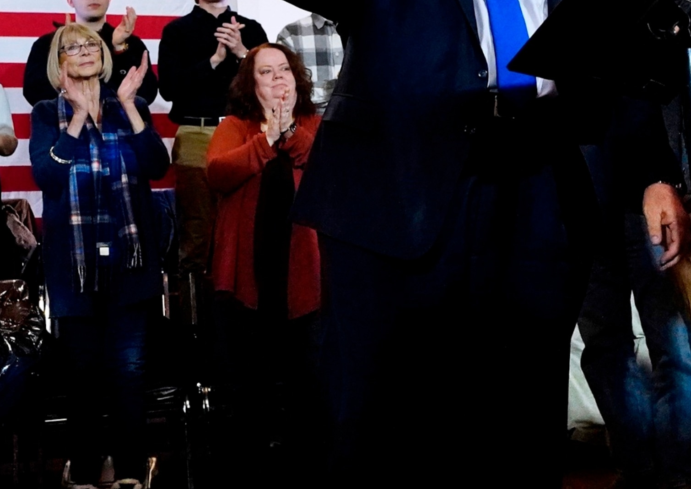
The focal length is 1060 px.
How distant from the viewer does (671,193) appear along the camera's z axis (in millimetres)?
1816

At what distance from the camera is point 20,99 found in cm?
534

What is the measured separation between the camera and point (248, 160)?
11.2 feet

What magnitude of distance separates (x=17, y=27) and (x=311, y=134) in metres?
2.54

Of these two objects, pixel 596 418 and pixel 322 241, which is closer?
pixel 322 241

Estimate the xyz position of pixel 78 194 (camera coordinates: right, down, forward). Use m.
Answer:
(-0.82, -0.16, 3.27)

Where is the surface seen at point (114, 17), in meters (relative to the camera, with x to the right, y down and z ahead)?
(-1.21, -1.20, 5.50)

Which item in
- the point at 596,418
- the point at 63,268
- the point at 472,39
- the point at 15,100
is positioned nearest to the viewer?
the point at 472,39

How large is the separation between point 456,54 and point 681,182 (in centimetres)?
64

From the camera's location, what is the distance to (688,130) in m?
1.55

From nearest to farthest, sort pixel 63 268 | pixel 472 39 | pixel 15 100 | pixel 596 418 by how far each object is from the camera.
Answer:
pixel 472 39 → pixel 63 268 → pixel 596 418 → pixel 15 100

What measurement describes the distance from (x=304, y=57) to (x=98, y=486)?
2.13 meters

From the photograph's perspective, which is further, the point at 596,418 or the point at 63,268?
the point at 596,418

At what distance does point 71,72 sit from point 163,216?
36.1 inches

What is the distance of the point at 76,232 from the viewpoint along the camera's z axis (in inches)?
126

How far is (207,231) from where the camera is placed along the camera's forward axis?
4.10 meters

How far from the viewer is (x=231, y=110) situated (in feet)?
11.9

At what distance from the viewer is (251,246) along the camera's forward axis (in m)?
3.38

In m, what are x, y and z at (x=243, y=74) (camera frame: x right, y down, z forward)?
(-0.35, -0.58, 3.61)

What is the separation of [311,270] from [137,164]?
660 millimetres

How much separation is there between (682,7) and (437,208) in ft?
1.43

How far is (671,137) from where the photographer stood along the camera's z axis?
2756mm

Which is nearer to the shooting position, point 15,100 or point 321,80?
point 321,80
